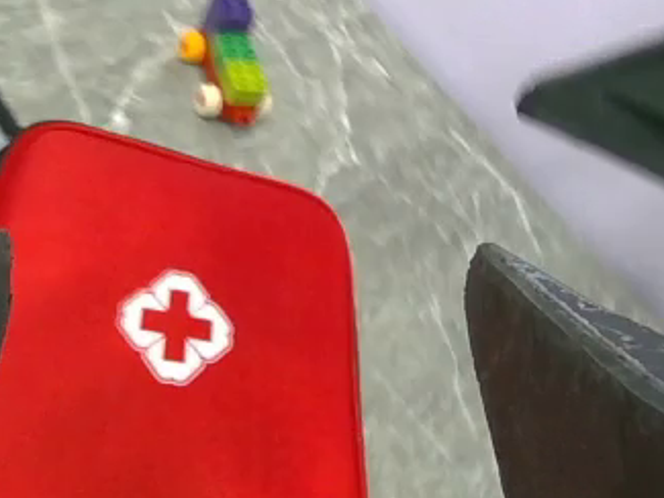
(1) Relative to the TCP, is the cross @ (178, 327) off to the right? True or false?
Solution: false
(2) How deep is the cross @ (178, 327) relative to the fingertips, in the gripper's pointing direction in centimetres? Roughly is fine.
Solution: 12 cm
